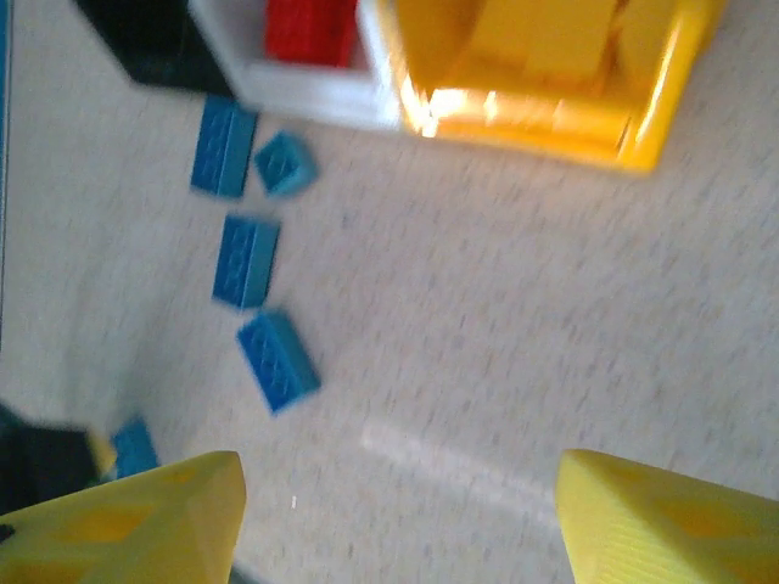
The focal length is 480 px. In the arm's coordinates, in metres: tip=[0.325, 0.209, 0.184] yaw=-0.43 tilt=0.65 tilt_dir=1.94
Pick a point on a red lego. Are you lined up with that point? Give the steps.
Red lego: at (307, 31)
Spot straight below the gripper: (558, 354)
Error right in the picture ≈ -0.122 m
Error up in the picture ≈ 0.176 m
Picture right, in the arm's axes = (cos(yaw), sin(yaw)) = (cos(-0.43), sin(-0.43)) = (0.909, -0.417)
Picture up, in the arm's axes = (-sin(yaw), cos(yaw)) = (0.417, 0.909)
Move = error right × picture right + error up × picture up = -0.122 × (0.909, -0.417) + 0.176 × (0.417, 0.909) = (-0.038, 0.211) m
New position = tip + move = (0.325, 0.209) + (-0.038, 0.211) = (0.287, 0.420) m
Length of the move = √((-0.038)² + 0.211²) = 0.214 m
Lined up (within 0.02 m)? 0.214 ≥ 0.02, so no
